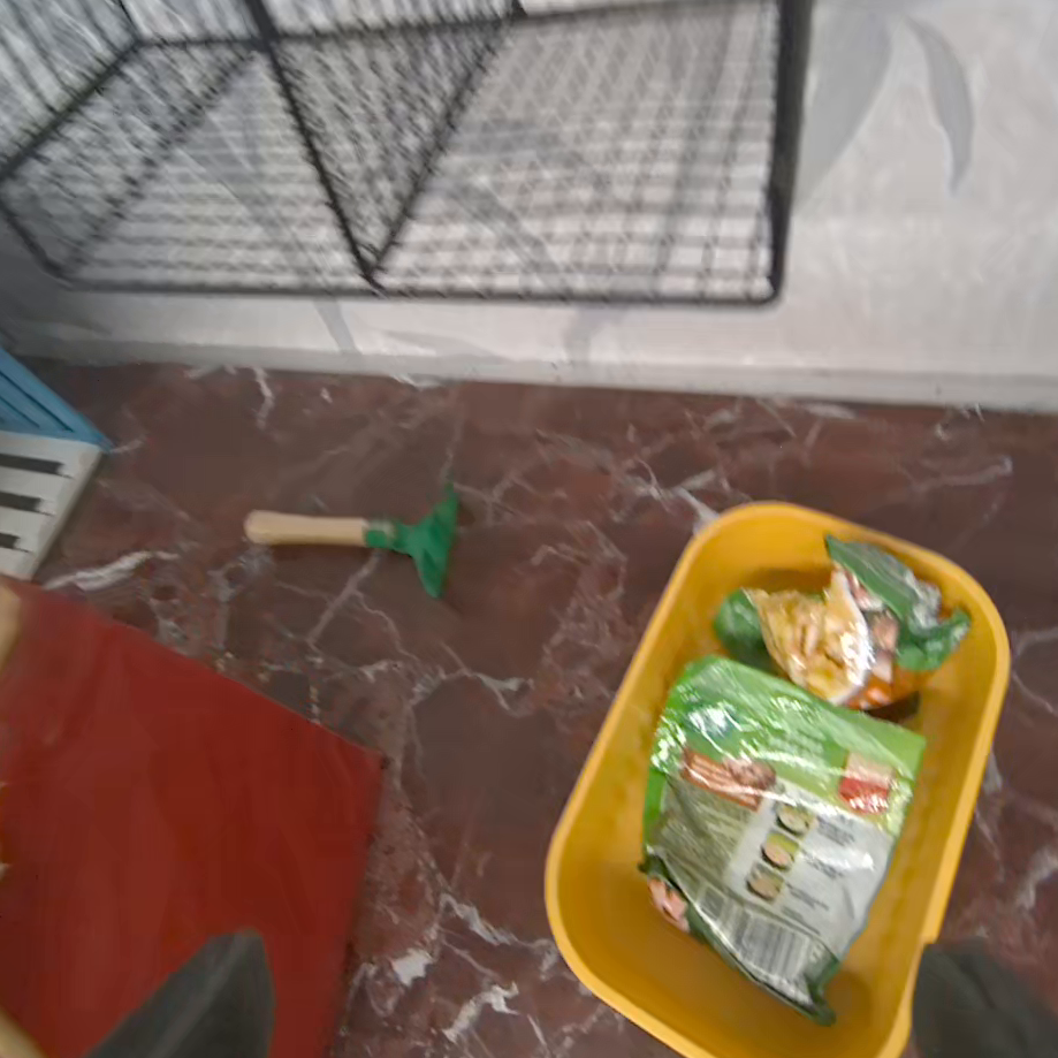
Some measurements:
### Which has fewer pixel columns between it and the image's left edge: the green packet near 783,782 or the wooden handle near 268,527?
The wooden handle.

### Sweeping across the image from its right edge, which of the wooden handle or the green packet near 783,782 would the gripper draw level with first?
The green packet.

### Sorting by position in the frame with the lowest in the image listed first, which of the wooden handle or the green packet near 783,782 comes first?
The green packet.

